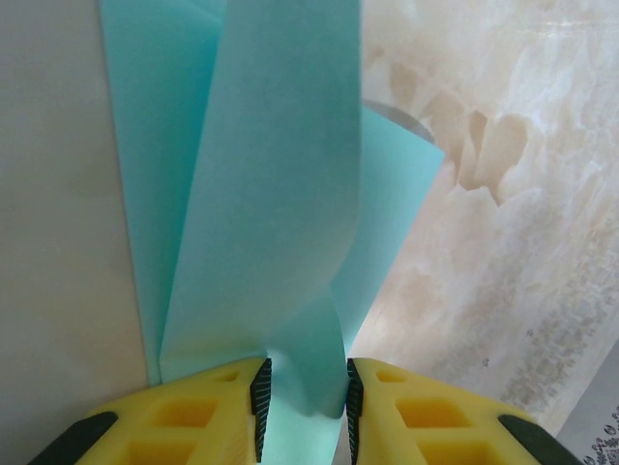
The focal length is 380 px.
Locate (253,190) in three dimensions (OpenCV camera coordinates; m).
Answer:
(-0.008, -0.008, 0.065)

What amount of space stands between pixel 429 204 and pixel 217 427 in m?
0.079

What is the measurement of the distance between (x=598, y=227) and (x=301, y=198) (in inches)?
9.35

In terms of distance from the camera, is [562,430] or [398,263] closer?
[398,263]

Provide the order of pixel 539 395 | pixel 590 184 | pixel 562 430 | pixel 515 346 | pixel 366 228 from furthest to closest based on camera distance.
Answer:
pixel 562 430 > pixel 539 395 > pixel 515 346 > pixel 590 184 > pixel 366 228

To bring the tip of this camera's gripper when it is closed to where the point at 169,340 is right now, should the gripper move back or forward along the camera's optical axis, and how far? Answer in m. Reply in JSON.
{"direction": "back", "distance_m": 0.021}

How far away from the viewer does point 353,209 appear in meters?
0.080

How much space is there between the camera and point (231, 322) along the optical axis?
3.01 inches

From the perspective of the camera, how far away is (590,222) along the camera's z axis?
214mm

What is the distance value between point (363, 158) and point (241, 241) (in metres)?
0.031

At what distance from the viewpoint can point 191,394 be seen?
0.234 ft

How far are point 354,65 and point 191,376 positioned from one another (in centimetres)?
6.8

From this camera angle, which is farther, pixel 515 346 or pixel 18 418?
pixel 515 346

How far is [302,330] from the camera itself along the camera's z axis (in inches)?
3.41

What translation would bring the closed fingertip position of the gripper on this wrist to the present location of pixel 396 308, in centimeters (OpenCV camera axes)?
(2.9, -1.1, 2.7)

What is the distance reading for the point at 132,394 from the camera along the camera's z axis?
71 millimetres

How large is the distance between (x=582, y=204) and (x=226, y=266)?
7.90 inches

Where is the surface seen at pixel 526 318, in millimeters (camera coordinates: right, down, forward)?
(126, 46, 213)

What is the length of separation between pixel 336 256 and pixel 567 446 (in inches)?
28.92

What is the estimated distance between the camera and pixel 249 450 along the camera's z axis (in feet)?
0.257

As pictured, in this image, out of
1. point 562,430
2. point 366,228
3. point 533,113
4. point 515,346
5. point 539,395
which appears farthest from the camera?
point 562,430

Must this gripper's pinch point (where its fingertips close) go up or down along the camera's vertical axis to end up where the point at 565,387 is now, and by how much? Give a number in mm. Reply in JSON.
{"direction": "down", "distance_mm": 132}

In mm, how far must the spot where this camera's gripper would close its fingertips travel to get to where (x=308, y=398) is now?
6

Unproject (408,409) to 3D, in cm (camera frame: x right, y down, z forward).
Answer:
(2.0, 3.3, 7.1)

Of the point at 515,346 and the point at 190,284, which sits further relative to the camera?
the point at 515,346

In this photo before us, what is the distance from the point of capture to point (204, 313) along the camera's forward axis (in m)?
0.072

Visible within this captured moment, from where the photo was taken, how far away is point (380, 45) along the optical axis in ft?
0.246
